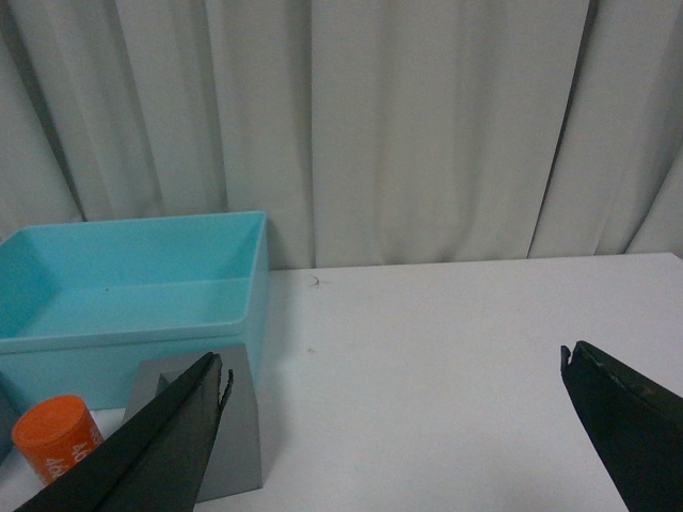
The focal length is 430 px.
Relative to where the jaws point in the wrist view, the orange cylinder is 18.2 centimeters down.
To be level with the orange cylinder, the gripper must still advance 11.8 centimeters.
Seen from the wrist camera, the orange cylinder is offset from the fingertips by 20.9 centimeters left.
